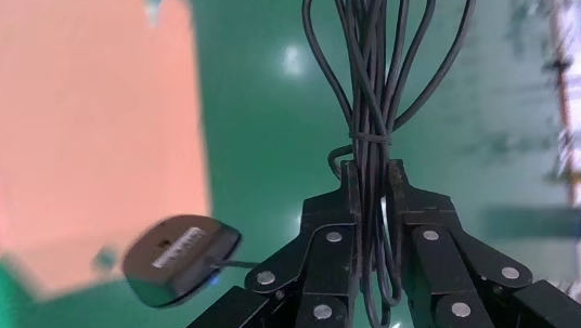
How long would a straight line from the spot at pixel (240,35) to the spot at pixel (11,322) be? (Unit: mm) About 457 mm, straight-line.
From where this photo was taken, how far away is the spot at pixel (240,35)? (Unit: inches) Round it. About 28 in.
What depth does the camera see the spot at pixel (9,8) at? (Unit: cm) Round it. Estimated at 45 cm.
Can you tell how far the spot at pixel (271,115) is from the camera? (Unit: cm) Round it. Looks like 74 cm.
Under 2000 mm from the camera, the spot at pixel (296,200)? Yes
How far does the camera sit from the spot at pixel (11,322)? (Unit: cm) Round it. That's 49 cm.
